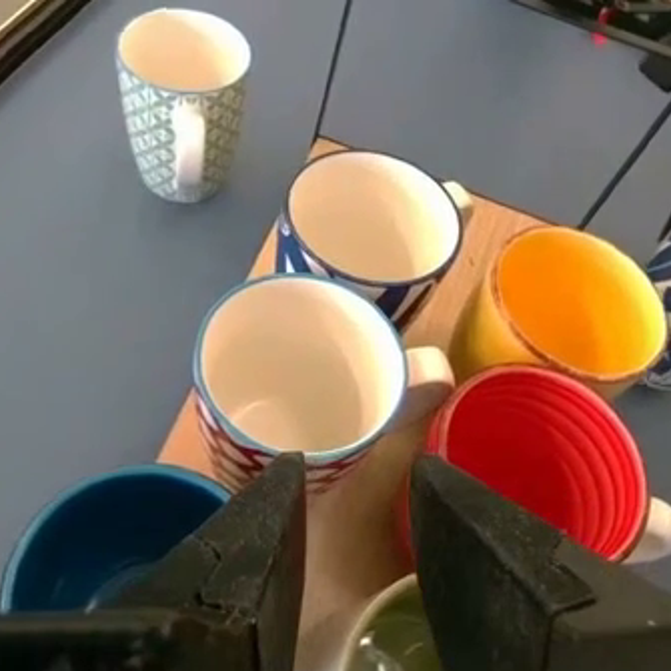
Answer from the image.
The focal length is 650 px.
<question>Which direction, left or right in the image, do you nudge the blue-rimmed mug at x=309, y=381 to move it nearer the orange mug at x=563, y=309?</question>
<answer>Right</answer>
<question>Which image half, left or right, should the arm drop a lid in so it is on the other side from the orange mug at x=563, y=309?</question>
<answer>Left</answer>
